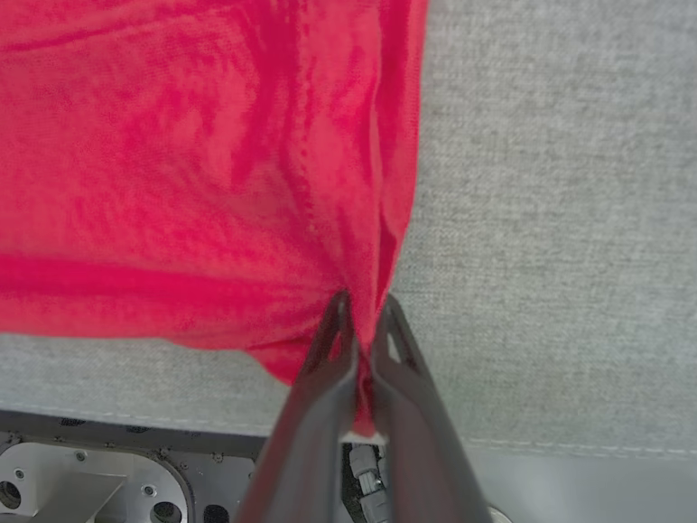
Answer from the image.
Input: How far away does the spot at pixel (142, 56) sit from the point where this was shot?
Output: roughly 9.8 cm
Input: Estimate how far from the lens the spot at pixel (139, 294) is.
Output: roughly 11.4 cm
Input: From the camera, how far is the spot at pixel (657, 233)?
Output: roughly 10.7 cm
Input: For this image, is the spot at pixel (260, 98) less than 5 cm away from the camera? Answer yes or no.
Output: no
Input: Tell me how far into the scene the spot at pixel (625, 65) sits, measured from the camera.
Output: roughly 9.6 cm
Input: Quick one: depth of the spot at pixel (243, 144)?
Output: roughly 10.1 cm
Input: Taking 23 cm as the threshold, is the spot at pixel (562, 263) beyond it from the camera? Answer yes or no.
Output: no
